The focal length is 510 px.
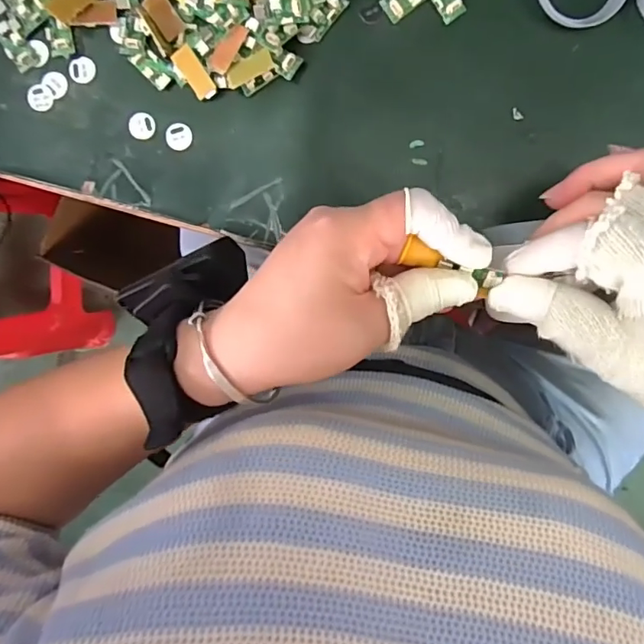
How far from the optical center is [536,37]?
0.947 feet

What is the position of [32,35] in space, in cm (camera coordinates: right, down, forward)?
(-18.7, -19.2, 33.8)

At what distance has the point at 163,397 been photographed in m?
0.242

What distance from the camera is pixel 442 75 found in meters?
0.300

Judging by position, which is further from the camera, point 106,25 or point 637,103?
point 106,25

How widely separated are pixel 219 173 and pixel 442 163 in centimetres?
14.5

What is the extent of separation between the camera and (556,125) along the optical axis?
0.295 meters

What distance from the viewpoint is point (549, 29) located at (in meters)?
0.287

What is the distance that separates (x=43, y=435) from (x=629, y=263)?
0.286 metres

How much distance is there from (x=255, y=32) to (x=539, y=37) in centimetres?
17.9

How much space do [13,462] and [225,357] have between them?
12.7 cm

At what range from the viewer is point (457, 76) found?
299 mm

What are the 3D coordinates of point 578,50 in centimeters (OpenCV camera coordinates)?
(16.3, -17.3, 28.6)

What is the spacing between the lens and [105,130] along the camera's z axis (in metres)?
0.337

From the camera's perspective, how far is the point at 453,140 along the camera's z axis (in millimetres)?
305

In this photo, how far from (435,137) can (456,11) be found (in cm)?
7.9

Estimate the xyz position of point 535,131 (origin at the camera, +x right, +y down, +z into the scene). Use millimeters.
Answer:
(137, -123, 297)

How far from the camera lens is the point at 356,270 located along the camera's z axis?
217 millimetres
